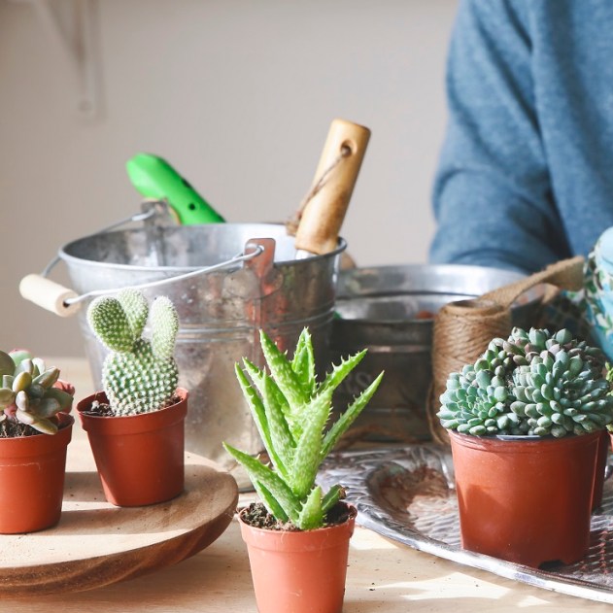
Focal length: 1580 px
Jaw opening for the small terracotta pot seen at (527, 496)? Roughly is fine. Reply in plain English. roughly 75 millimeters
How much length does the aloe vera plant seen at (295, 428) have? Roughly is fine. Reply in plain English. Around 102 millimeters, longest side.
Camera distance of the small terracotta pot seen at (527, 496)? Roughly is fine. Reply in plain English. Its depth is about 864 millimeters.
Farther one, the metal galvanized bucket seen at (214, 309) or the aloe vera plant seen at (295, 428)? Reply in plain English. The metal galvanized bucket is more distant.
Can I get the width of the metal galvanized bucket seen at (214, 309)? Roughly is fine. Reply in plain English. Just about 169 millimeters.
